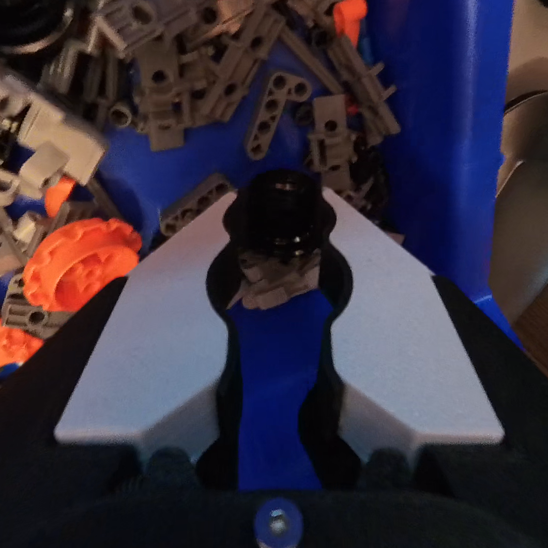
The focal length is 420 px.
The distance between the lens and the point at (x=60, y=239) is 13.9 centimetres.
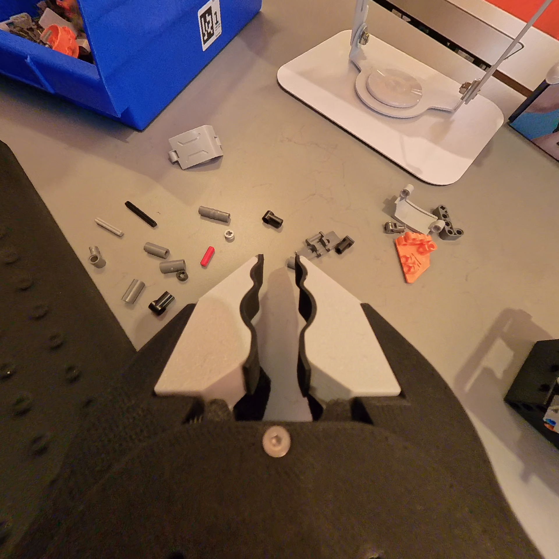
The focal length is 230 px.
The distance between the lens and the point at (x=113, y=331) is 14.7 centimetres.
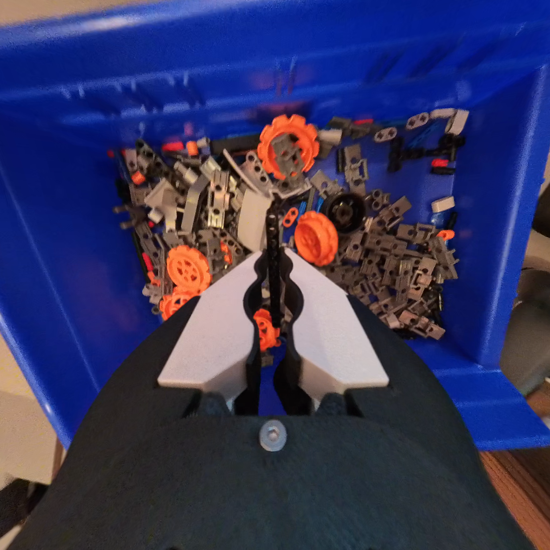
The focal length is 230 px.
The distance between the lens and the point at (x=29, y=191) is 12.0 centimetres.
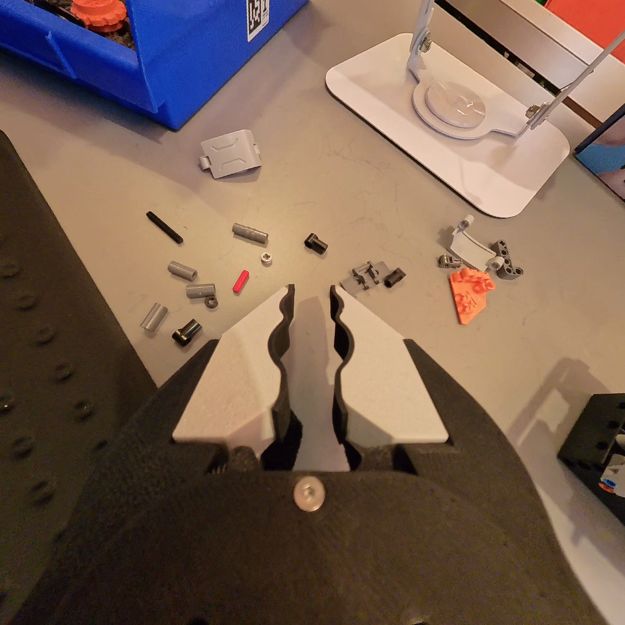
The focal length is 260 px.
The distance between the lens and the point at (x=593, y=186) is 25.9 centimetres.
